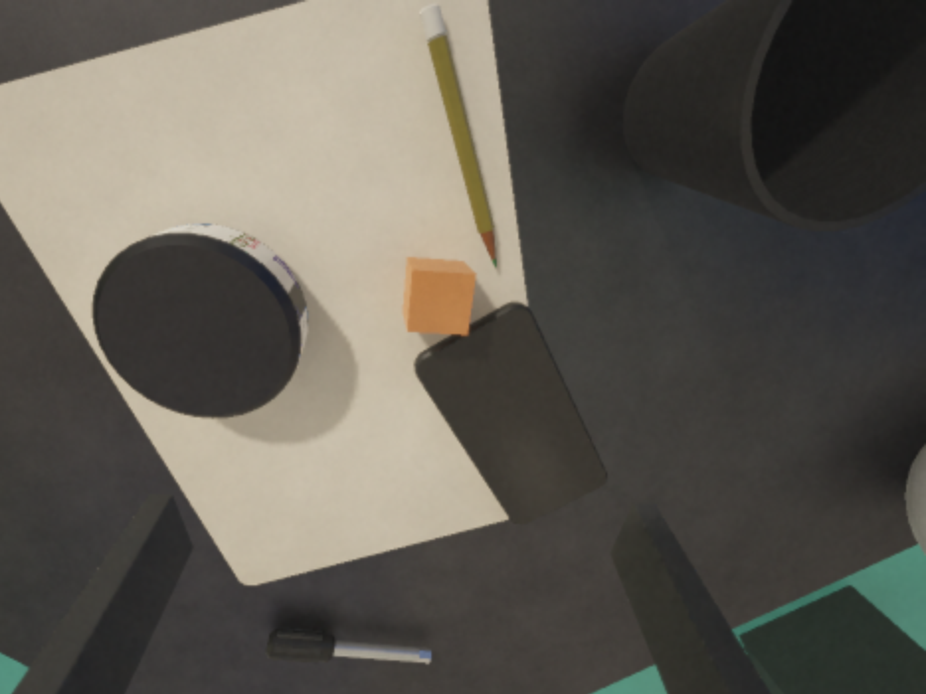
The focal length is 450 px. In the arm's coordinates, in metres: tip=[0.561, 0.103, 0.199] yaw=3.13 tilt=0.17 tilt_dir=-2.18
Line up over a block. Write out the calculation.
Block: at (438, 295)
Spot straight below the gripper: (383, 330)
Offset right in the picture: about 0.023 m
Offset up in the picture: about 0.026 m
Picture right, in the arm's axes = (cos(yaw), sin(yaw)) = (cos(3.13), sin(3.13)) = (-1.000, 0.012)
Picture up, in the arm's axes = (-sin(yaw), cos(yaw)) = (-0.012, -1.000)
Move = offset right * picture right + offset up * picture up = 0.023 * (-1.000, 0.012) + 0.026 * (-0.012, -1.000) = (-0.023, -0.026) m
Target = tip + move = (0.561, 0.103) + (-0.023, -0.026) = (0.538, 0.077) m
Length of the move = sqrt((-0.023)^2 + (-0.026)^2) = 0.035 m
Lined up to begin with (within 0.02 m)? 0.035 >= 0.02, so no
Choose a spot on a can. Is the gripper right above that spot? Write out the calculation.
Can: at (200, 321)
Spot straight below the gripper: (383, 330)
Offset right in the picture: about -0.078 m
Offset up in the picture: about 0.017 m
Picture right, in the arm's axes = (cos(yaw), sin(yaw)) = (cos(3.13), sin(3.13)) = (-1.000, 0.012)
Picture up, in the arm's axes = (-sin(yaw), cos(yaw)) = (-0.012, -1.000)
Move = offset right * picture right + offset up * picture up = -0.078 * (-1.000, 0.012) + 0.017 * (-0.012, -1.000) = (0.078, -0.018) m
Target = tip + move = (0.561, 0.103) + (0.078, -0.018) = (0.639, 0.085) m
Length of the move = sqrt(0.078^2 + (-0.018)^2) = 0.080 m
Lined up (within 0.02 m)? 0.080 >= 0.02, so no
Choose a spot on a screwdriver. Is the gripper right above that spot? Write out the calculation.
Screwdriver: at (329, 645)
Spot straight below the gripper: (383, 330)
Offset right in the picture: about -0.041 m
Offset up in the picture: about -0.234 m
Picture right, in the arm's axes = (cos(yaw), sin(yaw)) = (cos(3.13), sin(3.13)) = (-1.000, 0.012)
Picture up, in the arm's axes = (-sin(yaw), cos(yaw)) = (-0.012, -1.000)
Move = offset right * picture right + offset up * picture up = -0.041 * (-1.000, 0.012) + (-0.234) * (-0.012, -1.000) = (0.044, 0.234) m
Target = tip + move = (0.561, 0.103) + (0.044, 0.234) = (0.605, 0.337) m
Length of the move = sqrt(0.044^2 + 0.234^2) = 0.238 m
Lined up (within 0.02 m)? 0.238 >= 0.02, so no
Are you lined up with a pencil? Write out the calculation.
Pencil: at (458, 123)
Spot straight below the gripper: (383, 330)
Offset right in the picture: about 0.031 m
Offset up in the picture: about 0.095 m
Picture right, in the arm's axes = (cos(yaw), sin(yaw)) = (cos(3.13), sin(3.13)) = (-1.000, 0.012)
Picture up, in the arm's axes = (-sin(yaw), cos(yaw)) = (-0.012, -1.000)
Move = offset right * picture right + offset up * picture up = 0.031 * (-1.000, 0.012) + 0.095 * (-0.012, -1.000) = (-0.032, -0.095) m
Target = tip + move = (0.561, 0.103) + (-0.032, -0.095) = (0.529, 0.008) m
Length of the move = sqrt((-0.032)^2 + (-0.095)^2) = 0.100 m
Lined up (within 0.02 m)? 0.100 >= 0.02, so no
